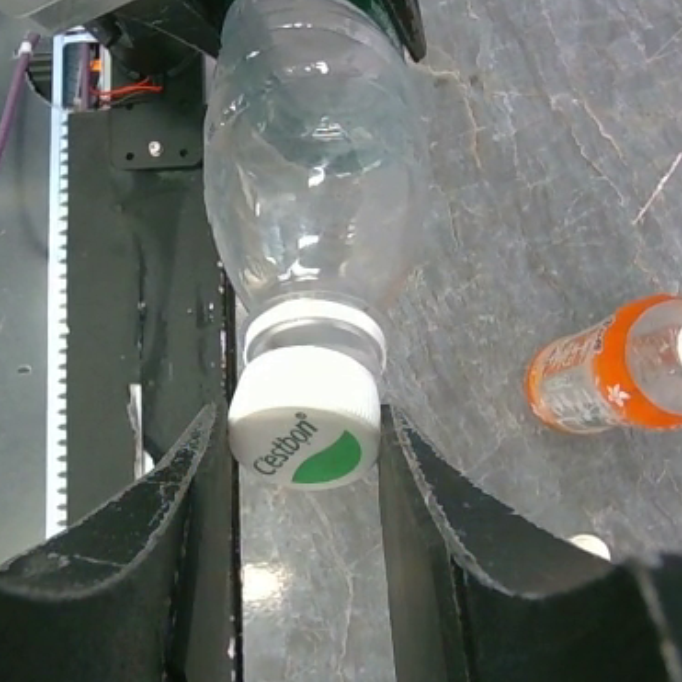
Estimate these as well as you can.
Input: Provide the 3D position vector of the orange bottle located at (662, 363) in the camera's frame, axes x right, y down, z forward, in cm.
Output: (14.9, 1.7, 30.8)
